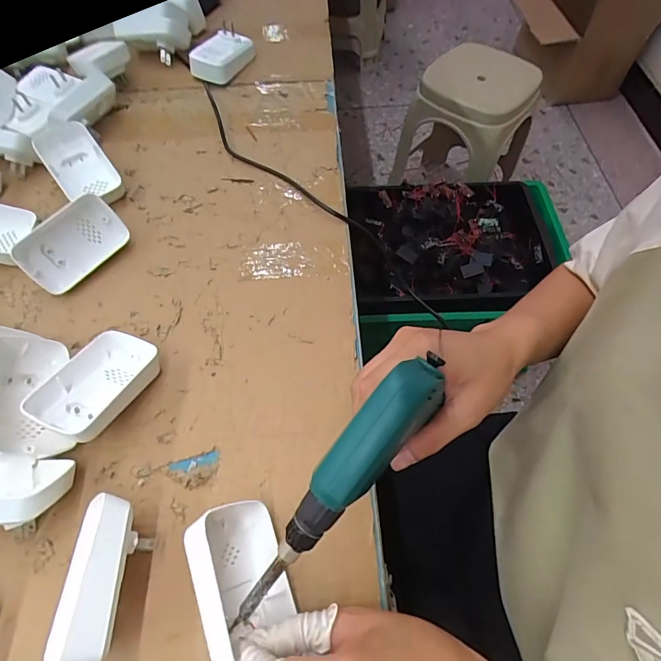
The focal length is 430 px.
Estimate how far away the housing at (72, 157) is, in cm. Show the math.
Endpoints: (52, 123), (109, 204)
Real size ~ 11.0 cm
Size in pixels = sqrt((109 - 52)**2 + (204 - 123)**2) = 99 px
Depth = focal length * real size / size in pixels = 430 * 11.0 / 99 = 47.8 cm
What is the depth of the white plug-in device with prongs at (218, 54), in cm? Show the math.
Endpoints: (197, 79), (242, 35)
Real size ~ 8.5 cm
Size in pixels = sqrt((242 - 197)**2 + (79 - 35)**2) = 63 px
Depth = focal length * real size / size in pixels = 430 * 8.5 / 63 = 58.0 cm
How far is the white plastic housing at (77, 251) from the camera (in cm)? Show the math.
Endpoints: (29, 277), (113, 210)
Real size ~ 10.7 cm
Size in pixels = sqrt((113 - 29)**2 + (277 - 210)**2) = 107 px
Depth = focal length * real size / size in pixels = 430 * 10.7 / 107 = 43.0 cm
